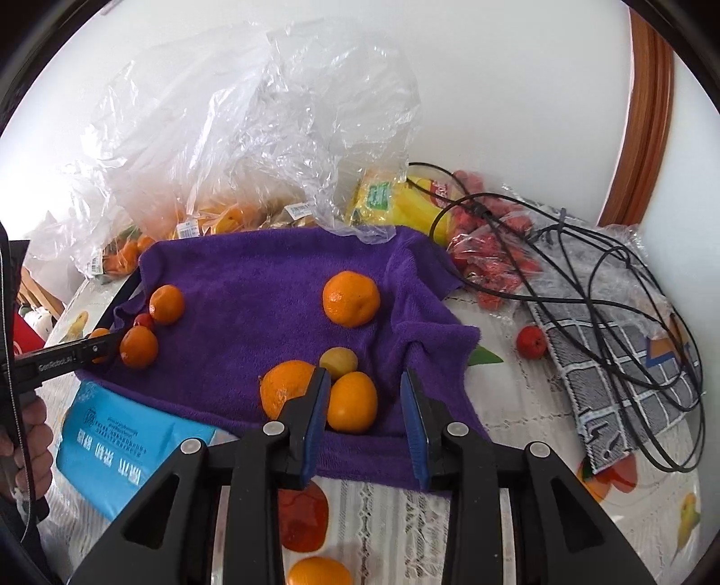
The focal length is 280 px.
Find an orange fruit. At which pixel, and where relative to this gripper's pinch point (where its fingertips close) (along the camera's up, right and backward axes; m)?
(352, 402), offset (-0.018, -0.008, -0.022)

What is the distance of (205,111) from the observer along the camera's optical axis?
0.177 m

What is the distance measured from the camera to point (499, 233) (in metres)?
0.235

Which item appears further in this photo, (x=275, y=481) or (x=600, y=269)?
(x=600, y=269)

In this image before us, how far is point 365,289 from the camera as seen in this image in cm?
20.4

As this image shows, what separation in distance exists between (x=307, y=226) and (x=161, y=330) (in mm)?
189

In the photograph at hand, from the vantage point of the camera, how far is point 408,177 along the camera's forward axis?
0.317 m

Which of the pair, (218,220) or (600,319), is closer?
(600,319)

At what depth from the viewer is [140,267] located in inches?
10.24

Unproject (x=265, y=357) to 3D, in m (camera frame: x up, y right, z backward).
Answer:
(-0.040, -0.079, -0.207)

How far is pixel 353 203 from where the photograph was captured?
26.7 centimetres

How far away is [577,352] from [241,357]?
0.888 feet

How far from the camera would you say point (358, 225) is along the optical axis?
10.38 inches

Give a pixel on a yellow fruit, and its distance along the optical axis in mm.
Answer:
(339,361), 179 mm

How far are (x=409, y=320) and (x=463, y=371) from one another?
53 millimetres

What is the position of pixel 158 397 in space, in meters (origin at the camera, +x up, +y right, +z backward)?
(-0.077, -0.176, -0.178)

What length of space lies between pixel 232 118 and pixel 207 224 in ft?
0.465

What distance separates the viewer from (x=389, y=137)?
0.200 m

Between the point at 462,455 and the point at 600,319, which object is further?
the point at 600,319
